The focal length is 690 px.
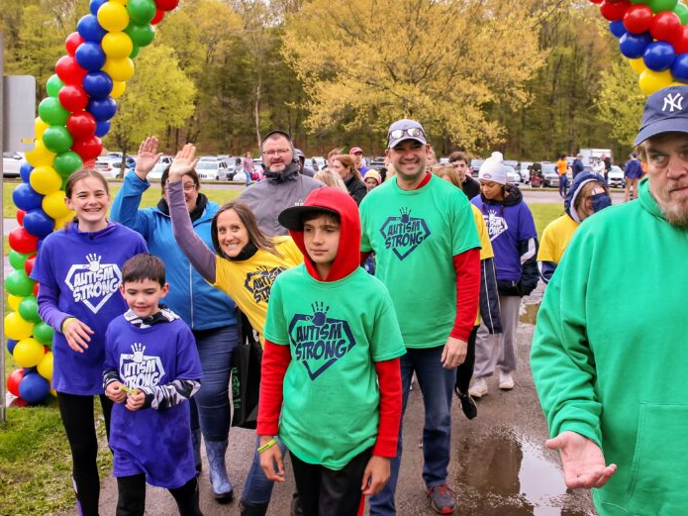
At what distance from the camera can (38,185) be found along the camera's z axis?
6.05 meters

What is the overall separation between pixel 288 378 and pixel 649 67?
4.70 meters

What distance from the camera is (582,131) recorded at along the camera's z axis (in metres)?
55.6

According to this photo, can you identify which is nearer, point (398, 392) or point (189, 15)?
point (398, 392)

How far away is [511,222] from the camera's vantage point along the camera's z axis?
6.27 meters

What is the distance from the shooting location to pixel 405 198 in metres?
4.09

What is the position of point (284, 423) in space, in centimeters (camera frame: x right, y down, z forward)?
(-25, 71, 301)

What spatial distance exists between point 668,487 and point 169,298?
10.9 feet

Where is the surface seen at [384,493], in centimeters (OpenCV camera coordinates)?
(23, 131, 385)

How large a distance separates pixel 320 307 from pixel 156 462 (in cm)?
126

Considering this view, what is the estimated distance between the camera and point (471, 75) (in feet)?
85.5

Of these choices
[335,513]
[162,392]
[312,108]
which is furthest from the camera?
[312,108]

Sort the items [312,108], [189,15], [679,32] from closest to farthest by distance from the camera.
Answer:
[679,32], [312,108], [189,15]

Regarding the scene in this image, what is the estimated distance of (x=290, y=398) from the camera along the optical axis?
117 inches

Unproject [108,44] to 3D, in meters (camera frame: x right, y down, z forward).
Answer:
(-2.07, -1.89, 6.24)

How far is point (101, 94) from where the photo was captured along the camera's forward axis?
6296mm

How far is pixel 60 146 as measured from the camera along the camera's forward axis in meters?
6.15

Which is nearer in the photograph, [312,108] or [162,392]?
[162,392]

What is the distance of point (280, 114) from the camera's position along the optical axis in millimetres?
58632

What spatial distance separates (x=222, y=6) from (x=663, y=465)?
54345 mm

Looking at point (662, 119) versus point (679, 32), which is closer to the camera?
point (662, 119)

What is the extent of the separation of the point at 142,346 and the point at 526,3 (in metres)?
25.1

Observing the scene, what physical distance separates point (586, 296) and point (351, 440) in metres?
1.26
